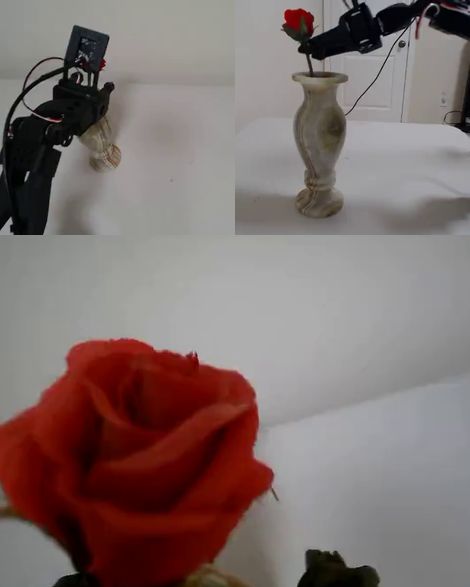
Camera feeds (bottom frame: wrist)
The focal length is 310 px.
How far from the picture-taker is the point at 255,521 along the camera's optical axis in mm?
327

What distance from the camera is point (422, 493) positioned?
312mm

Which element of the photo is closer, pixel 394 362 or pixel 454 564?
pixel 454 564

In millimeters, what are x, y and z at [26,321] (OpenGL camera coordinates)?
(-213, 91, -320)

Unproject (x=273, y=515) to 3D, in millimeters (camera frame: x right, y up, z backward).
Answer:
(42, -113, -327)

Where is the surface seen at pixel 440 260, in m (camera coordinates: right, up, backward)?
(0.227, 0.166, -0.359)

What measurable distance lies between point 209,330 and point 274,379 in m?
0.098

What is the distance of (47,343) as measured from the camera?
32.8cm

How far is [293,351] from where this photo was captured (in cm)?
37.2

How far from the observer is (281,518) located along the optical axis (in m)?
0.323

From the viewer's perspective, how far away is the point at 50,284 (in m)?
0.310

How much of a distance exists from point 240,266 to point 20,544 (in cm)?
42.9

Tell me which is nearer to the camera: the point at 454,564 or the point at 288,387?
the point at 454,564

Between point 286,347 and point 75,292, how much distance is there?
22.9 cm

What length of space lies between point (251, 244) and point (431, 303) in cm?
22.2

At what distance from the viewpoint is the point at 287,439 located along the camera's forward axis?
40.4cm

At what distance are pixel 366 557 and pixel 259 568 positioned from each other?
9.9 centimetres

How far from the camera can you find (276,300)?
345mm

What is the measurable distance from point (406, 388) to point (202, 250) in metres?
0.304

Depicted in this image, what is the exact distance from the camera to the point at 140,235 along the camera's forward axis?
304 millimetres
